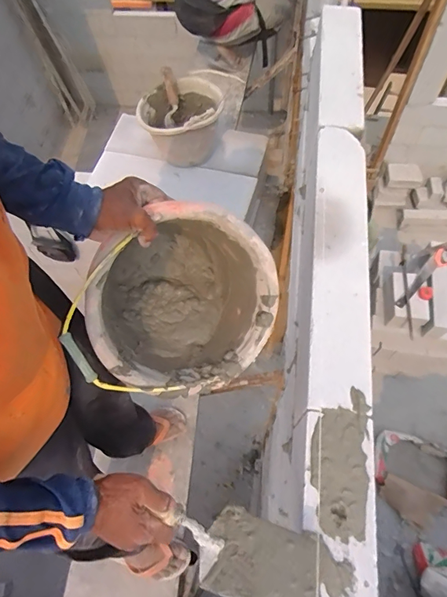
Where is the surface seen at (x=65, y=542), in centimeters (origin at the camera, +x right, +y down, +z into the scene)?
(-17.1, 26.3, 44.3)

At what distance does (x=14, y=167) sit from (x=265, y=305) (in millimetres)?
394

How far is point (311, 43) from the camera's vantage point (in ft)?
5.062

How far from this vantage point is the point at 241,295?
0.716 metres

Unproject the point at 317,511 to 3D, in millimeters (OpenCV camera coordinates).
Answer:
(131, 297, 572)

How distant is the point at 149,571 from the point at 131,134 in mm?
1510

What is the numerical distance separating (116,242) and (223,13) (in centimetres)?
190.1

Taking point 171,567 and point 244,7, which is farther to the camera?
point 244,7

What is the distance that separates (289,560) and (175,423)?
33.14 inches

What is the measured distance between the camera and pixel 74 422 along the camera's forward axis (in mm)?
748

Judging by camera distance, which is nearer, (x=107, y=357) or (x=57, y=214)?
(x=57, y=214)

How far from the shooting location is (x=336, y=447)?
607 mm

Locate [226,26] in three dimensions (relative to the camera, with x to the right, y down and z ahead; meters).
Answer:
(0.013, -1.317, 1.984)

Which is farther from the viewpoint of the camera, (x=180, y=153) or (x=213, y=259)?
(x=180, y=153)

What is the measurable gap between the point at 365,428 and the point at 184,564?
83.3 cm

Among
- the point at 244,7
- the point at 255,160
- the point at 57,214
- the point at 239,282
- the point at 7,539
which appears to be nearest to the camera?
the point at 7,539

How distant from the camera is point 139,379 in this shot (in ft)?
2.013

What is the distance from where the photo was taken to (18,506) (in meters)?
0.419

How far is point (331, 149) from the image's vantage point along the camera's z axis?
2.917 ft

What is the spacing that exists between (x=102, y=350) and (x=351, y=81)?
0.848 metres

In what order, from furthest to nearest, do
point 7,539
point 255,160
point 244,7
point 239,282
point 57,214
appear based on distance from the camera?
point 244,7, point 255,160, point 239,282, point 57,214, point 7,539

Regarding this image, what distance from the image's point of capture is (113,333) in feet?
2.097

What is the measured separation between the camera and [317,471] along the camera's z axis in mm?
593
